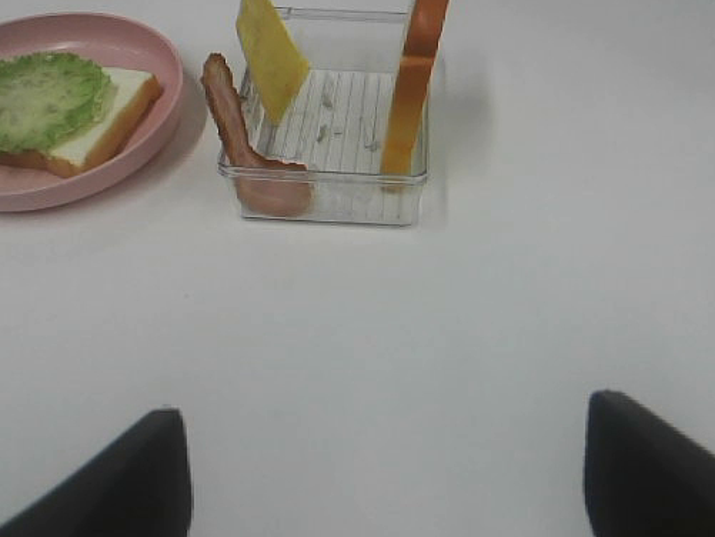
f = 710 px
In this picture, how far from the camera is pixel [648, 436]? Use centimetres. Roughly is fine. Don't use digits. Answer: ten centimetres
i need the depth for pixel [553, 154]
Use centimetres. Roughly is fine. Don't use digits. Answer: fifty-two centimetres
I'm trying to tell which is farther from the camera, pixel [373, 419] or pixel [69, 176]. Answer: pixel [69, 176]
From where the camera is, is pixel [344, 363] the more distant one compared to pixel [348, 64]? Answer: no
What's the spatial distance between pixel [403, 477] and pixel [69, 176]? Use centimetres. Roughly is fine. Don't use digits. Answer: thirty-one centimetres
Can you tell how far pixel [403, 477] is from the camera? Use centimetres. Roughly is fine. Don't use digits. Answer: thirty-six centimetres
